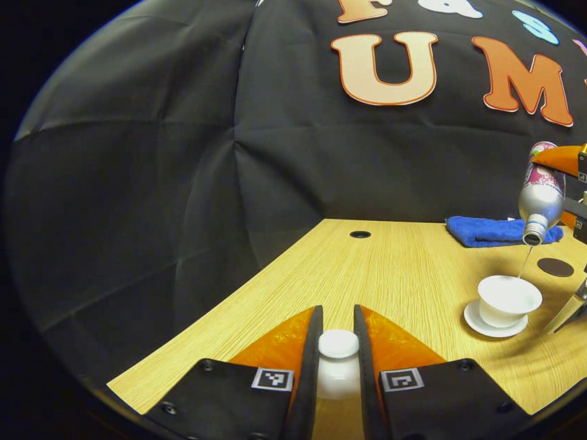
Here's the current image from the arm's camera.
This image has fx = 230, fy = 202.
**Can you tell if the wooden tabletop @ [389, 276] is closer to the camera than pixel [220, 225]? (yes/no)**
Yes

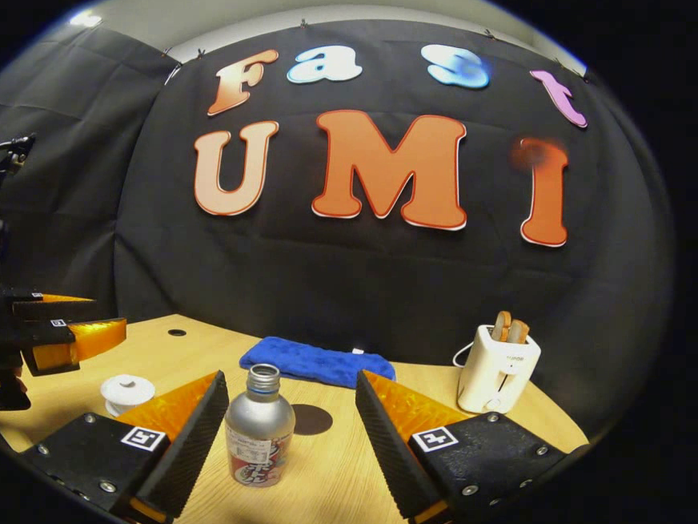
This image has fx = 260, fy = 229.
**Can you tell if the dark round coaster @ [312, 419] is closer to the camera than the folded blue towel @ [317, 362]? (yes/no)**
Yes

